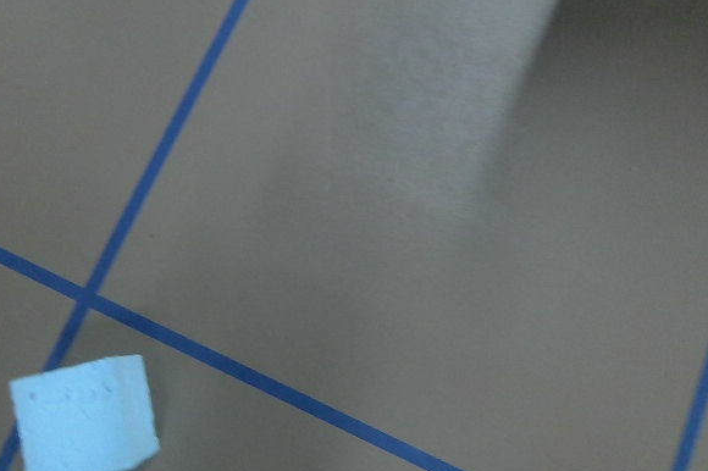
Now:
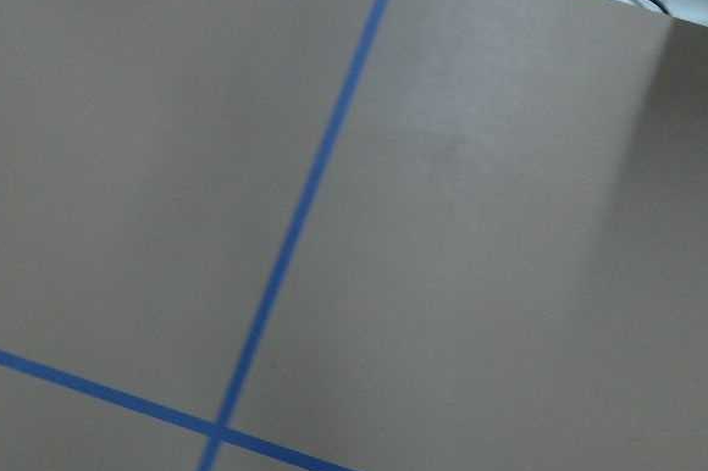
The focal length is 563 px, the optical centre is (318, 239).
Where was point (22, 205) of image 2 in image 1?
[0, 100]
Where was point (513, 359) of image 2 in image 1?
[484, 304]
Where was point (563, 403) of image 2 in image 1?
[533, 355]
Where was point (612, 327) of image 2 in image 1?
[590, 282]
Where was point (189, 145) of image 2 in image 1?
[175, 59]
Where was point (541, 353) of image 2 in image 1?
[514, 301]
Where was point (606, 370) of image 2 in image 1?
[581, 325]
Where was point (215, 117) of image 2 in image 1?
[204, 35]
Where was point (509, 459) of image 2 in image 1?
[472, 409]
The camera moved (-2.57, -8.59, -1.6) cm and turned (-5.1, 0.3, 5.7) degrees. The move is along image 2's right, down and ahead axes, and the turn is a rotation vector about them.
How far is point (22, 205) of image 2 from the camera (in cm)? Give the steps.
Same point in image 1: (0, 100)
Lens distortion: small
Corrected for the turn = (0, 100) rotated by (5.1, -0.3, -5.7) degrees = (-27, 79)
Parallax in y = 79 − 205 = -126 px
Pixels from centre = 79 − 239 = -160 px
Depth = (focal length × move down − pixels from centre × move ahead) / parallax = (563 × (-8.59) − (-160) × (-1.6)) / (-126) = (-4836.17 − 256) / (-126) = -5092.17 / (-126) = 40.4 cm
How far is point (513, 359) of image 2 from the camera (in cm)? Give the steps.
Same point in image 1: (484, 304)
Lens distortion: small
Corrected for the turn = (484, 304) rotated by (5.1, -0.3, -5.7) degrees = (483, 237)
Parallax in y = 237 − 359 = -122 px
Pixels from centre = 237 − 239 = -2 px
Depth = (focal length × move down − pixels from centre × move ahead) / parallax = (563 × (-8.59) − (-2) × (-1.6)) / (-122) = (-4836.17 − 3.2) / (-122) = -4839.37 / (-122) = 39.7 cm
